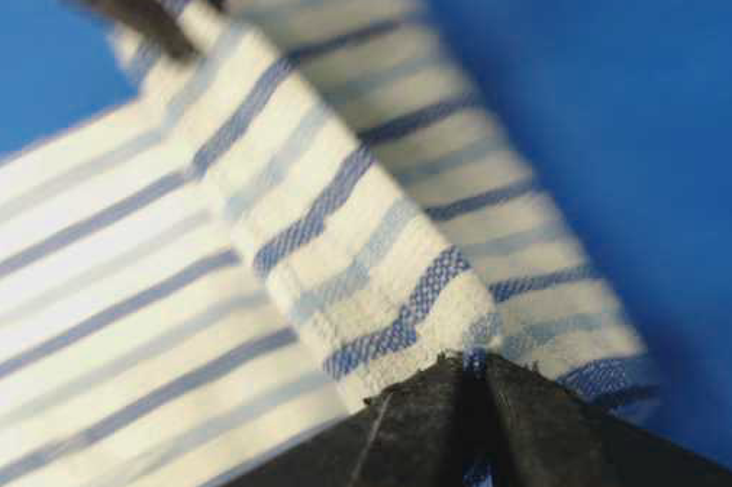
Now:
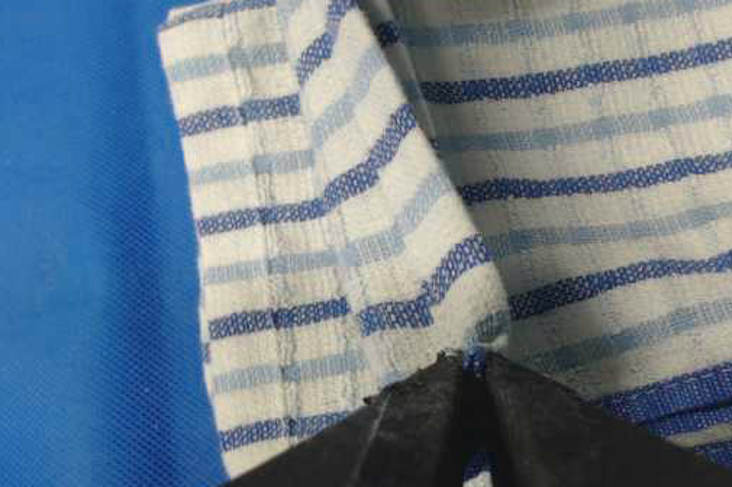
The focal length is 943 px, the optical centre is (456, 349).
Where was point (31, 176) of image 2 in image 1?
out of view
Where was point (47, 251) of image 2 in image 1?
out of view
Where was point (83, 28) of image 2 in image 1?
out of view
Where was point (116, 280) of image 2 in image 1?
out of view
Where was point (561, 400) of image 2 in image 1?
on the gripper
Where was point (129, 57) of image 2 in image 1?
out of view
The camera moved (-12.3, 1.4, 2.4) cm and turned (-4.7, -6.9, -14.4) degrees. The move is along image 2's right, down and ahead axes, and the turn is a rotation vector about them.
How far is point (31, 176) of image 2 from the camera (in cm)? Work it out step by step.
Same point in image 1: out of view, so can't triangulate
Depth by eye ≈ 24.2 cm
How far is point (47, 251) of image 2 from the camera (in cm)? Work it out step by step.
Same point in image 1: out of view, so can't triangulate
Depth by eye ≈ 23.6 cm
